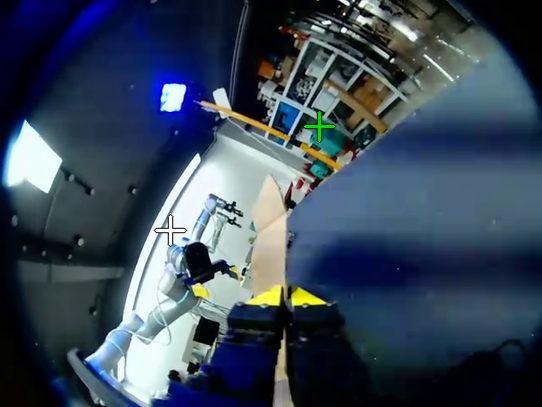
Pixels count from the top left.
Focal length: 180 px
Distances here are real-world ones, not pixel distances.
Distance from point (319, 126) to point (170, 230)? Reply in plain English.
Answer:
Taking depth into account, point (170, 230) and point (319, 126) are 10.7 feet apart.
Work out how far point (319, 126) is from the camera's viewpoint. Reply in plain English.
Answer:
The picture puts point (319, 126) at a depth of 8.0 feet.
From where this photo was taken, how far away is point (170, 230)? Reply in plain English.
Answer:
The scene depth at point (170, 230) is 9.7 feet.
